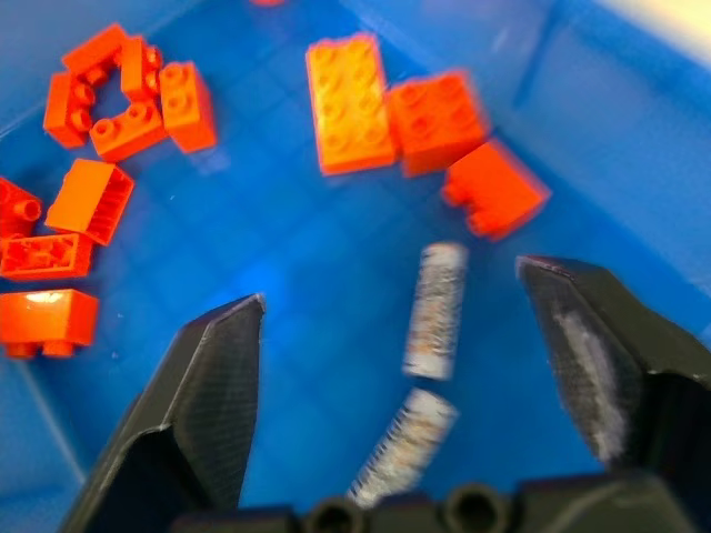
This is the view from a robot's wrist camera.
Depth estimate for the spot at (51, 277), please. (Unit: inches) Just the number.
6.9

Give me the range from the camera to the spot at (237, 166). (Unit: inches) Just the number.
7.6

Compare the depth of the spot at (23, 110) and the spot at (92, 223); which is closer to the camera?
spot at (92, 223)

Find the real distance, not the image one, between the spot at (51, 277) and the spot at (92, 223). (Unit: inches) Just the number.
1.1

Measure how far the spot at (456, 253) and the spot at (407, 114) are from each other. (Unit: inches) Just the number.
2.3

